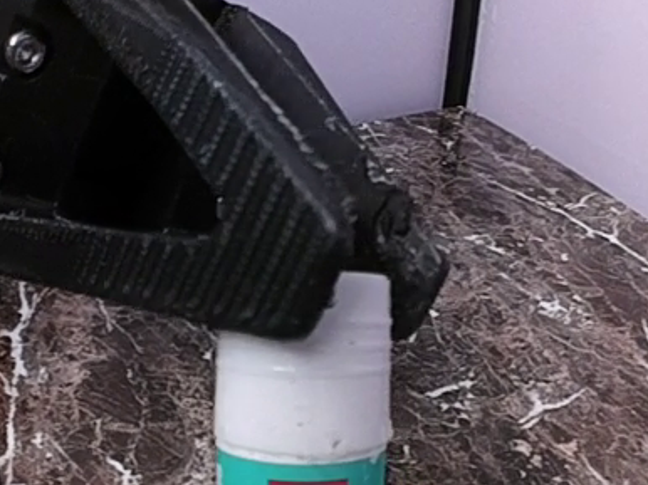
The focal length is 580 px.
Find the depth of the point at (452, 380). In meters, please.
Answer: 0.415m
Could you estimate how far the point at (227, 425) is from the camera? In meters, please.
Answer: 0.068m
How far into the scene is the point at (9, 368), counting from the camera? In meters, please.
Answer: 0.395m
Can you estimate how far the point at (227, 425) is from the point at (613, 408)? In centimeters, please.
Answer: 41.5cm
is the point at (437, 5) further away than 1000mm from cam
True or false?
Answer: False
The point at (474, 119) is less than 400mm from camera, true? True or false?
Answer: False
